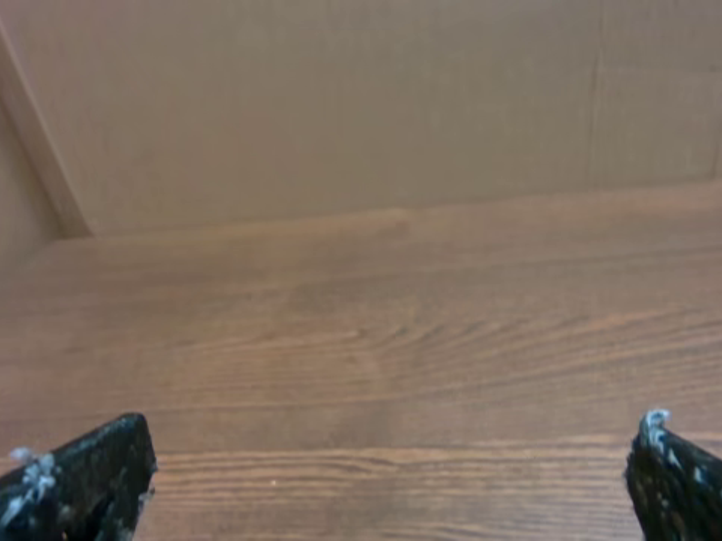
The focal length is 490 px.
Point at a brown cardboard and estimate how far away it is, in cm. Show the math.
Position in the image: (658, 126)
Edge pixels: (595, 126), (721, 133)
Size in pixels = sqrt((721 - 595)**2 + (133 - 126)**2) = 126 px
True size ~ 14.4 cm
Distance = focal length * true size / size in pixels = 490 * 14.4 / 126 = 56.0 cm
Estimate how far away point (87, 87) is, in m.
0.59
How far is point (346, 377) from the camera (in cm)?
36.1
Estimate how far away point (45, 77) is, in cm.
58.9
